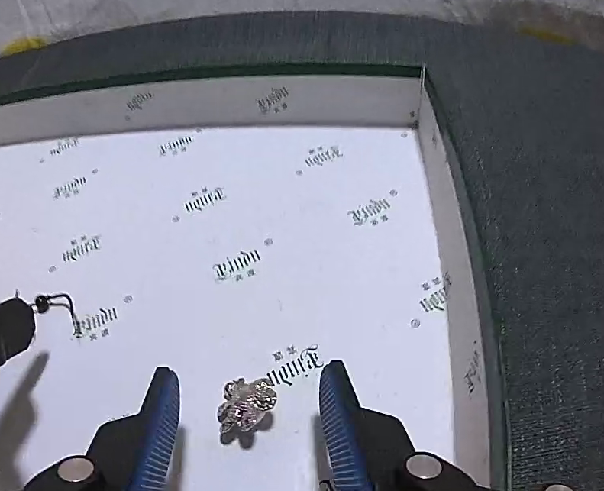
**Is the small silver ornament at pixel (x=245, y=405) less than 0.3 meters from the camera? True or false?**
true

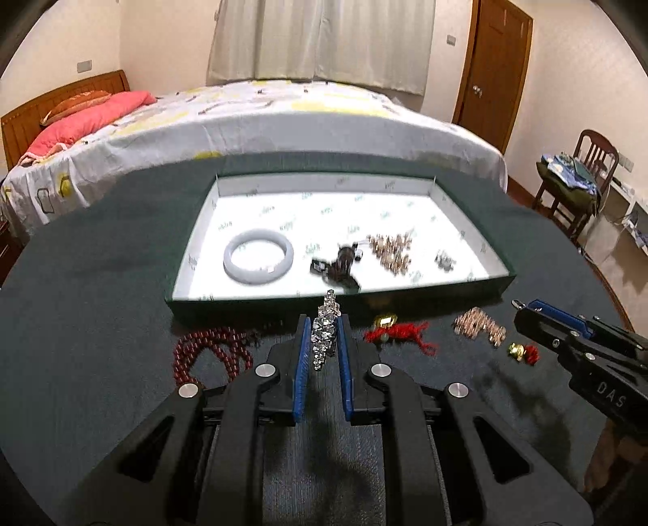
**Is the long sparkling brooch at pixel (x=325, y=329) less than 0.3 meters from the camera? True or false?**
true

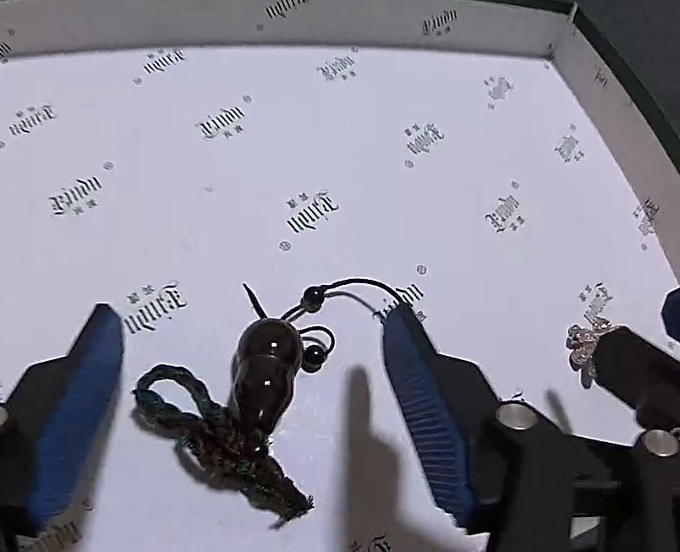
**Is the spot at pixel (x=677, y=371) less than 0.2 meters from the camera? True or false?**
true

